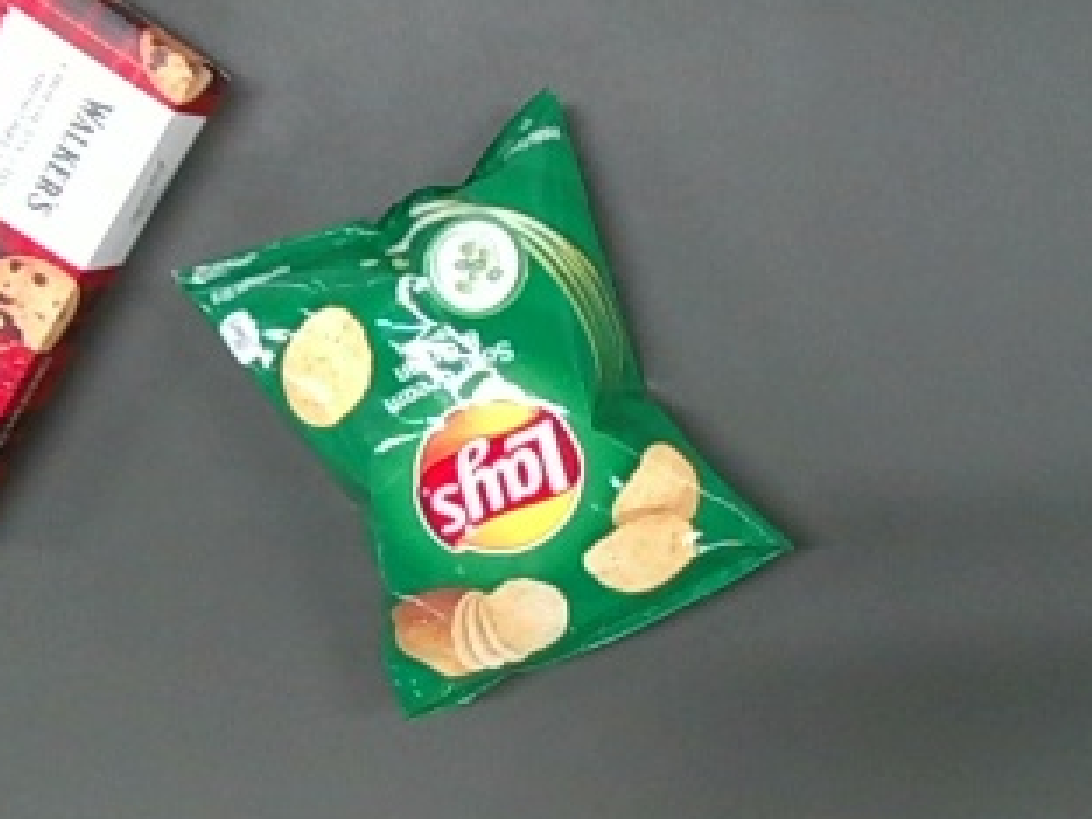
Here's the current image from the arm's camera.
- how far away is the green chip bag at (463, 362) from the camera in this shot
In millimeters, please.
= 500
